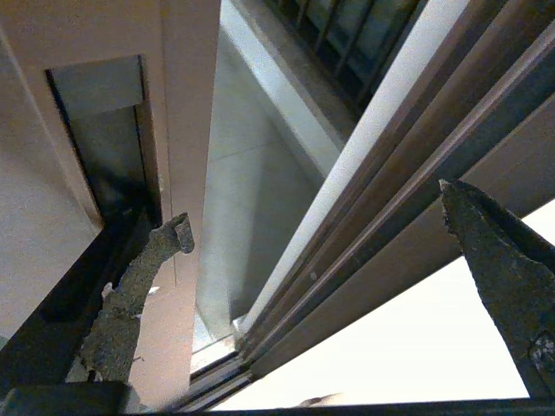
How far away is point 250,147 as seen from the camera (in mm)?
1379

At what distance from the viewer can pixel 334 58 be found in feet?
4.093

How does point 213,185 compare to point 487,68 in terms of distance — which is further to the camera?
point 213,185

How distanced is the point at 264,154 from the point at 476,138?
1.132 m

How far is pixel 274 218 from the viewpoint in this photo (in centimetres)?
128.1

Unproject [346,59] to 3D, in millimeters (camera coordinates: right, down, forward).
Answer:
(224, -481, 1204)

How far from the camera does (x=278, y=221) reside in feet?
4.190

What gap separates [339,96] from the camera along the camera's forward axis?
47.47 inches

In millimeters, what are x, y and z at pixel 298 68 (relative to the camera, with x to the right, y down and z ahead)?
(69, -468, 1246)

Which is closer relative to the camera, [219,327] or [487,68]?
[487,68]

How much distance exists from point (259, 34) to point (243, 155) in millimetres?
435

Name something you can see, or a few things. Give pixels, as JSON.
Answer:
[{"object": "black-barred window", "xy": [344, 35]}]

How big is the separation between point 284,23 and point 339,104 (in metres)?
0.383

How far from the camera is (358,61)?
1.195m

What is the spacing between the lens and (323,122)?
1187mm

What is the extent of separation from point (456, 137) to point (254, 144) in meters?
1.147

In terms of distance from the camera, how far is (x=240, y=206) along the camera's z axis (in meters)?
1.270
